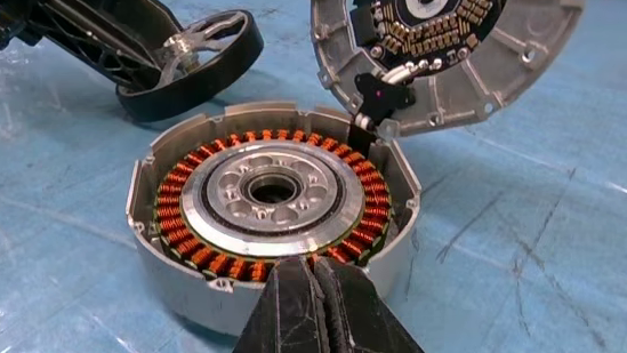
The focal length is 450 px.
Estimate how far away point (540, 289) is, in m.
0.150
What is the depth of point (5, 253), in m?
0.175
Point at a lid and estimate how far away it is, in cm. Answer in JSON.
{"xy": [471, 24], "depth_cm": 13.7}
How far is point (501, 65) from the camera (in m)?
0.130
